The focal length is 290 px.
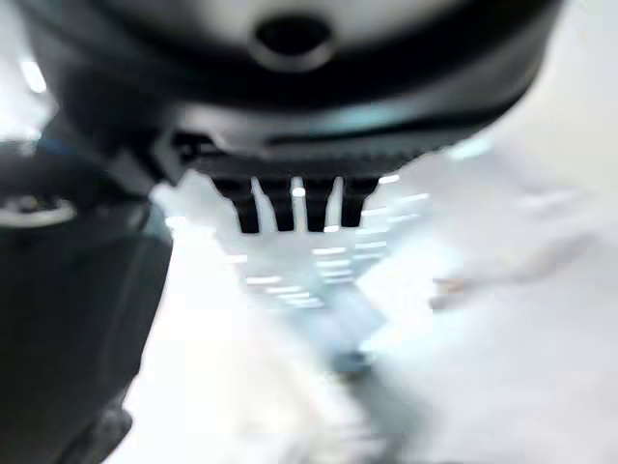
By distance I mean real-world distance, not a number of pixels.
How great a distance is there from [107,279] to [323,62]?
0.062 metres

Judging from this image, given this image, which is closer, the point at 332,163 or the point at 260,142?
the point at 260,142

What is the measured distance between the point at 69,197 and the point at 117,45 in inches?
1.19

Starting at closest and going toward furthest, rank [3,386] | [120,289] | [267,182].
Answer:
[3,386] < [120,289] < [267,182]

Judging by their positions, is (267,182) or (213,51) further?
(267,182)

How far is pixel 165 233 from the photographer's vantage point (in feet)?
0.265

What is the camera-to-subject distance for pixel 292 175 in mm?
83

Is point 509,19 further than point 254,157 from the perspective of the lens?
No

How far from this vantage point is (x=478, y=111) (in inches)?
2.02

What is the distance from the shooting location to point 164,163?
2.64 inches

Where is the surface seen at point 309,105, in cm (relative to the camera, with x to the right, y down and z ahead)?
(0.0, -2.4, 5.1)

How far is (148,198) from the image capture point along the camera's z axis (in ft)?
0.237

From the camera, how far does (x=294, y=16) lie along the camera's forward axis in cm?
4.6

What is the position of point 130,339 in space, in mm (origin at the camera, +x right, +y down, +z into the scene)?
(-45, 25, 74)

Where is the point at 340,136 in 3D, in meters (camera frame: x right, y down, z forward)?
(0.006, -0.020, 0.056)

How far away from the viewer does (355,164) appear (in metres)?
0.078

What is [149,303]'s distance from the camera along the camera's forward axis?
0.082m

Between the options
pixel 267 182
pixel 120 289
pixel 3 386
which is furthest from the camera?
pixel 267 182

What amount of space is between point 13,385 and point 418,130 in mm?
78

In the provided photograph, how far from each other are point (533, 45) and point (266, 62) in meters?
0.043

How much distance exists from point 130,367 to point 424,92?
89 millimetres

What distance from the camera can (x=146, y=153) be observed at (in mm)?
62

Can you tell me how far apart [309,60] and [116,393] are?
0.075 m
